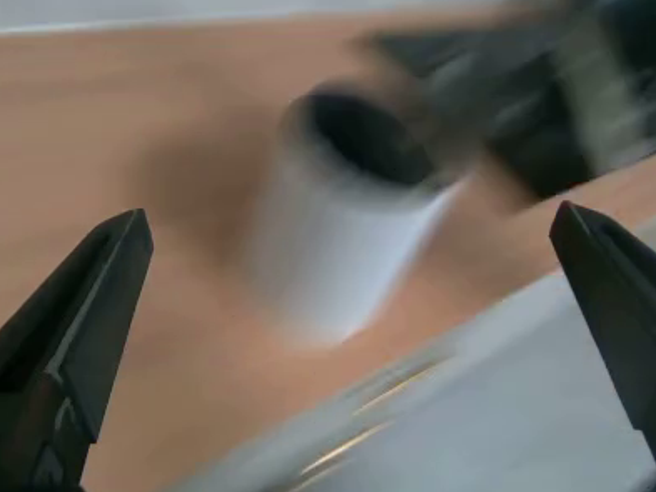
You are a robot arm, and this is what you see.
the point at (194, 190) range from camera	62 centimetres.
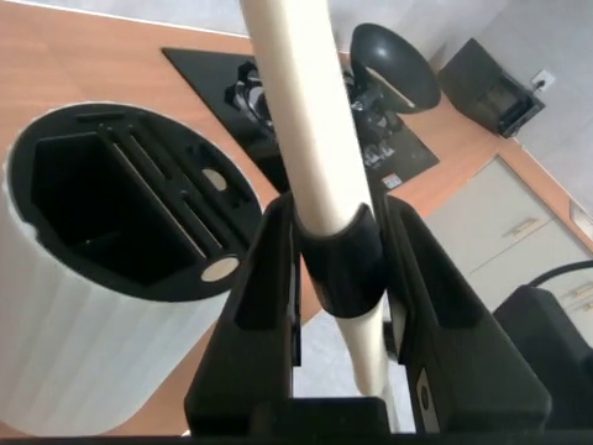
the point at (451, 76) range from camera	152 centimetres.
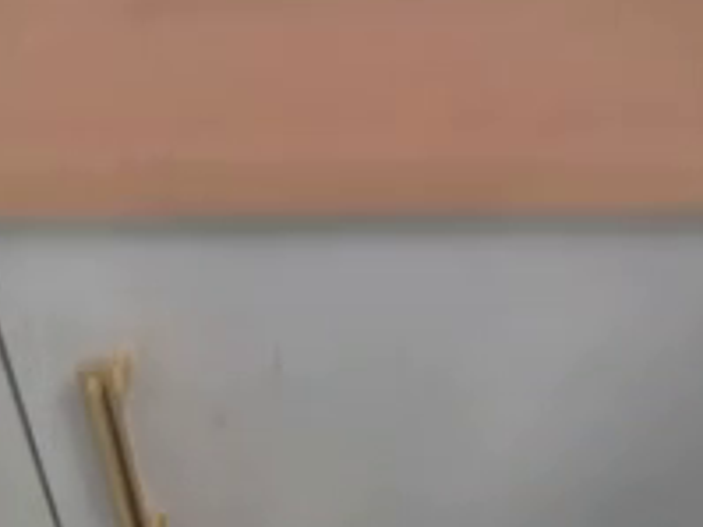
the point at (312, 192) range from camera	32 centimetres.
